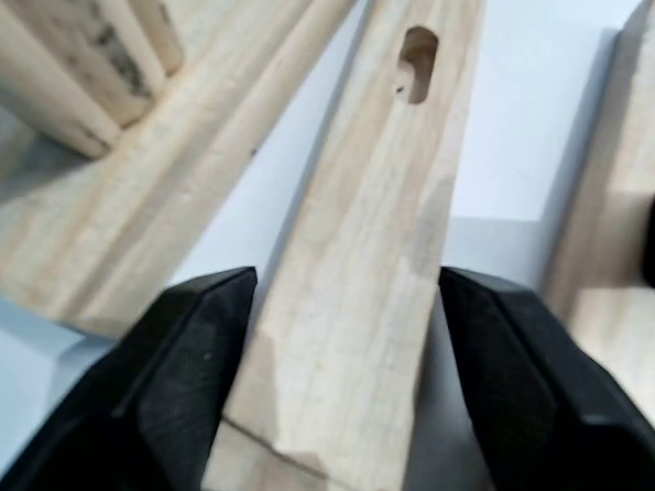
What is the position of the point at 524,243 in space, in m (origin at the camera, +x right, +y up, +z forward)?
(0.064, 0.000, 0.108)

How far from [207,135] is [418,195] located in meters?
0.070

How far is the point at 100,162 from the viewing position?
0.102 m

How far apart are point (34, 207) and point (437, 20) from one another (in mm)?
143

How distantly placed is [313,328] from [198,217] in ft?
0.186

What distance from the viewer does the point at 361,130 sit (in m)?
0.106

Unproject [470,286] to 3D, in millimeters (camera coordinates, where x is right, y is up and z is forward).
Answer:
(34, -10, 79)

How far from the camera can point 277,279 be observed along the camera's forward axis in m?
0.086

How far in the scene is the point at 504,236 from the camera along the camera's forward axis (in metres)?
0.110

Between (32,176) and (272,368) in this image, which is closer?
(272,368)

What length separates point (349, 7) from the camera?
150 millimetres

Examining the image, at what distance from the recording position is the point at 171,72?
113mm

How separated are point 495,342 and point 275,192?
86 millimetres

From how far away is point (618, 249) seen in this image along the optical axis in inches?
3.37

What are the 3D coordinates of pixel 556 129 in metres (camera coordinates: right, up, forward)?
(0.085, 0.043, 0.125)

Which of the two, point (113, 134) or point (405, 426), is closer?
point (405, 426)

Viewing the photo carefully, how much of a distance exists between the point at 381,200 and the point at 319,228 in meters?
0.020

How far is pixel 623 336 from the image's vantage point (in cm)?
7.6

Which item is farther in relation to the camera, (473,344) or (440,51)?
(440,51)

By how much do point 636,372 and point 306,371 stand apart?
76 mm

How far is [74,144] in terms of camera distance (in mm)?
96
